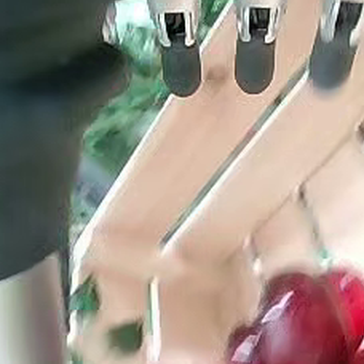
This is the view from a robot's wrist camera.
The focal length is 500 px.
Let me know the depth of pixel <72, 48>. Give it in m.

Approx. 0.061 m.

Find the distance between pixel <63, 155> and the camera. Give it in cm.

Approx. 6.8 cm.

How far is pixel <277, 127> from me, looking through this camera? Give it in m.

Approx. 0.397 m.

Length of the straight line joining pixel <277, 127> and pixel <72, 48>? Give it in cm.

Approx. 34.7 cm.

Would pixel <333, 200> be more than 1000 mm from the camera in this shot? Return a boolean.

False

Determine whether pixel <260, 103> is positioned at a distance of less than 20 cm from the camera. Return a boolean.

False

